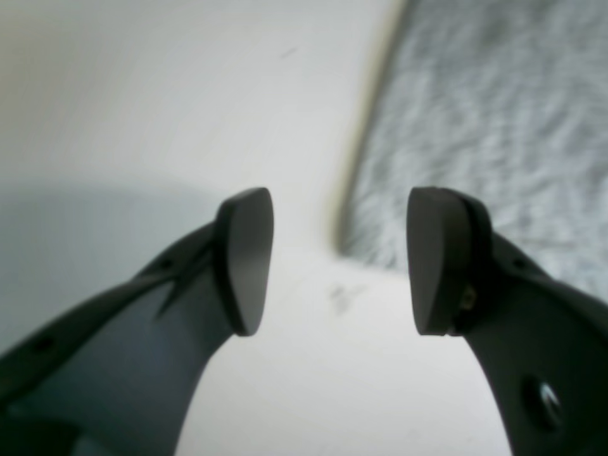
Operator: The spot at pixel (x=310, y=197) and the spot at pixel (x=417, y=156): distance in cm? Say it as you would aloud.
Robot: five centimetres
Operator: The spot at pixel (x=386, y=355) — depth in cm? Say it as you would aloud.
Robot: thirteen centimetres
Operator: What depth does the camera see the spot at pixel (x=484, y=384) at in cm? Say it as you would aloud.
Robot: fourteen centimetres
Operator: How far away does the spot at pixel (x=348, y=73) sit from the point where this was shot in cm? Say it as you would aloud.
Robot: thirteen centimetres
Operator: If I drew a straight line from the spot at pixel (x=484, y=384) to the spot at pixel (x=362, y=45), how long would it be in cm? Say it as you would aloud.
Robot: fifteen centimetres
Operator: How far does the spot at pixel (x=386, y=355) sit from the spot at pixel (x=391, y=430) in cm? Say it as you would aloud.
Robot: three centimetres
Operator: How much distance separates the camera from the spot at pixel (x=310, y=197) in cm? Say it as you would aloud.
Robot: thirteen centimetres
